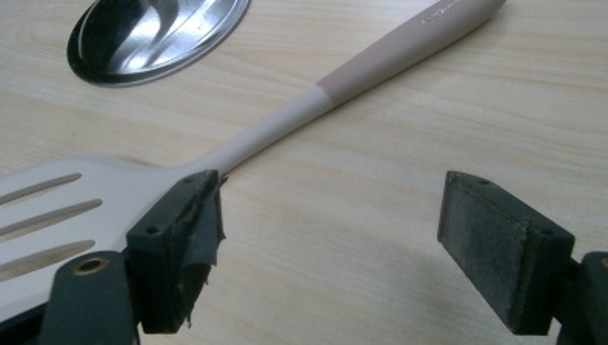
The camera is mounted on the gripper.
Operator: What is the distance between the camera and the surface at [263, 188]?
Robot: 159mm.
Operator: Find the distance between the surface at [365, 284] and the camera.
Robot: 131mm.
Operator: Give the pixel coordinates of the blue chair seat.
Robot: This photo doesn't show any blue chair seat.
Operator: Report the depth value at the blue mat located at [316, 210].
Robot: I don't see the blue mat anywhere in the frame.
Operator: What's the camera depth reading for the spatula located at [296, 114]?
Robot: 169mm.
